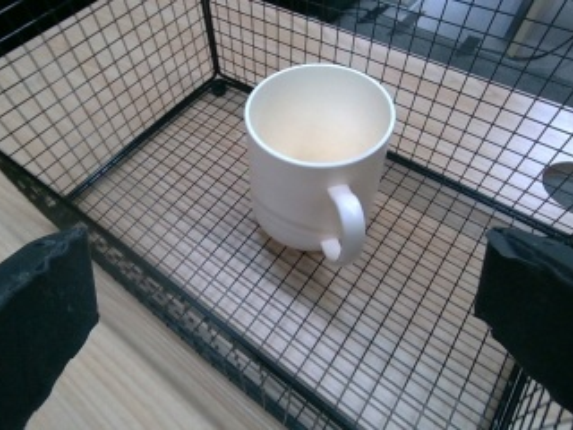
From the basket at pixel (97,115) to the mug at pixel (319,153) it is 22.6 centimeters.
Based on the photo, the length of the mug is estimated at 11.3 centimeters.
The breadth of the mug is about 7.4 centimeters.
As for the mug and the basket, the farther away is the basket.
